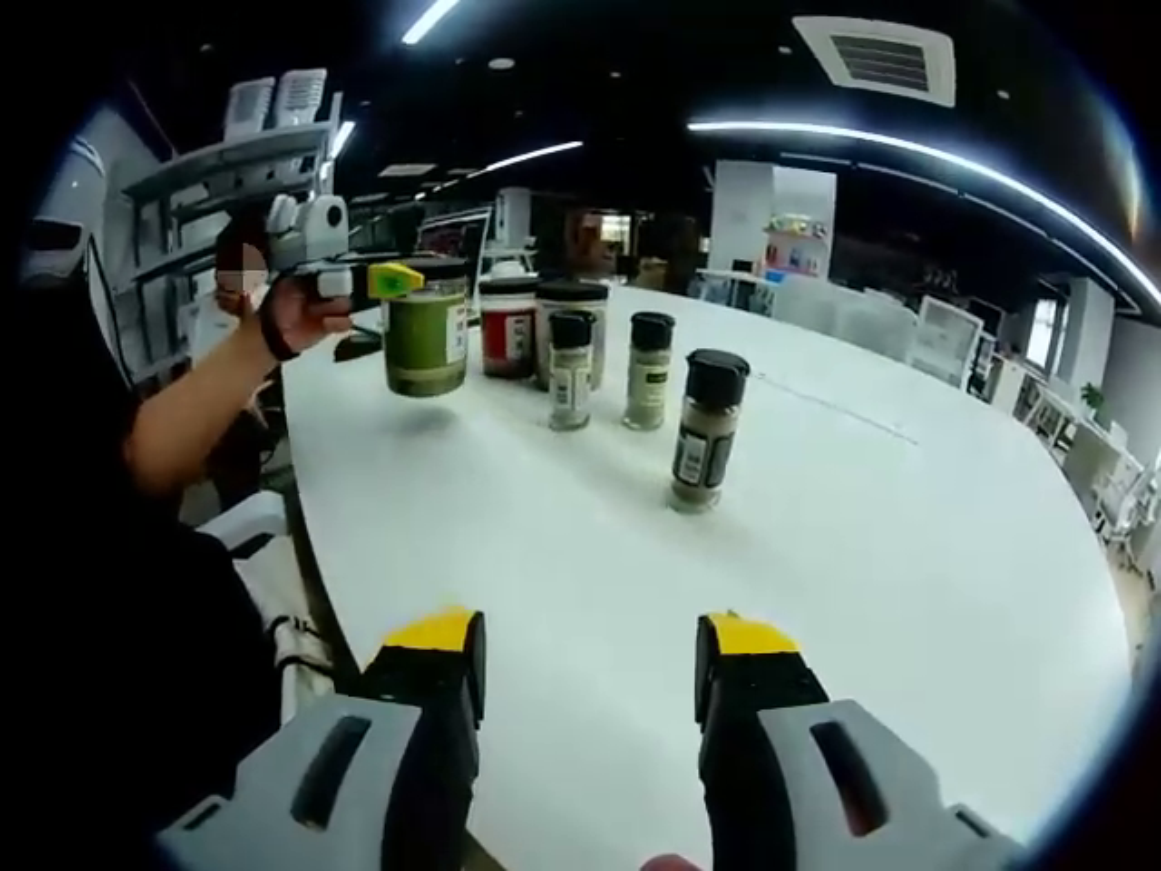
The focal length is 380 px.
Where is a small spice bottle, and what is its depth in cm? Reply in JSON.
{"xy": [715, 381], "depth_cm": 21.5}
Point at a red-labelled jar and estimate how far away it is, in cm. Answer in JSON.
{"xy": [505, 298], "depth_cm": 43.1}
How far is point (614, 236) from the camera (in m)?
5.020
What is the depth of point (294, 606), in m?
0.226
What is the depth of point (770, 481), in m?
0.299
